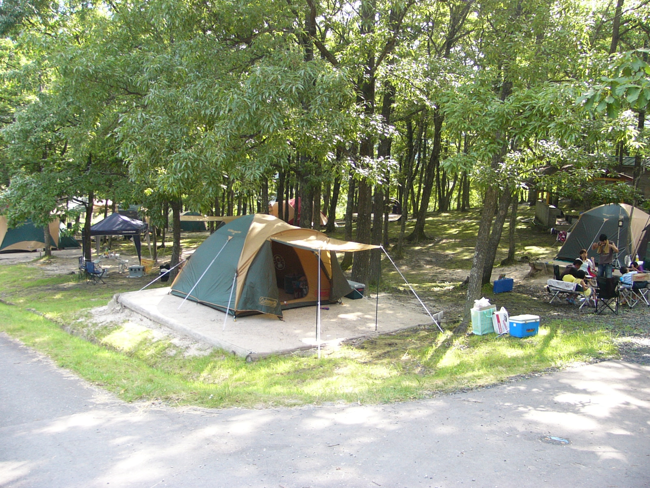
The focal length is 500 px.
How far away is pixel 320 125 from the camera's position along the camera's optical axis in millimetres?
9461

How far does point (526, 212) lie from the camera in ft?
91.1

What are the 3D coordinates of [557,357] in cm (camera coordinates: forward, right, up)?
(685, 320, -156)

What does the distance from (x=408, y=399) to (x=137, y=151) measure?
23.5 feet

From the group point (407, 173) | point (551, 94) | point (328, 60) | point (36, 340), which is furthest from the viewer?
point (407, 173)

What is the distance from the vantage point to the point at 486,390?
227 inches

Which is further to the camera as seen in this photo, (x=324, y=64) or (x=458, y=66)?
(x=458, y=66)

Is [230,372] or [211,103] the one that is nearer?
[230,372]

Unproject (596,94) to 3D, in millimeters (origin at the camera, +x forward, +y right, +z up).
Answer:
(4797, 2618, 1441)

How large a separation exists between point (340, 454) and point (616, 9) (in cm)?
1387

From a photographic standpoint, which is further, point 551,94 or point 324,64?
point 324,64

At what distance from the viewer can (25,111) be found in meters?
13.8

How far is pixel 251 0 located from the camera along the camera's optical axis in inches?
402

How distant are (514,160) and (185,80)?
6.58m

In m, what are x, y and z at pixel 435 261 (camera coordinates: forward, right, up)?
(18.77, 4.17, -0.65)

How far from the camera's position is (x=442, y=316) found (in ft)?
33.5

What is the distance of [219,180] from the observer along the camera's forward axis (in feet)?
31.6

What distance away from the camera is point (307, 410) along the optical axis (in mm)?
5246

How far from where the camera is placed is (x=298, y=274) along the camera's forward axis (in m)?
11.1

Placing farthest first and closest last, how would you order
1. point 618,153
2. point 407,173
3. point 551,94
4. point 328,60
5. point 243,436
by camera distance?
1. point 407,173
2. point 618,153
3. point 328,60
4. point 551,94
5. point 243,436

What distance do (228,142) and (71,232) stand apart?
16.6 meters

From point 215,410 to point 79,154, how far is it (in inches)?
374

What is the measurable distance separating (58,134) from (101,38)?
143 inches
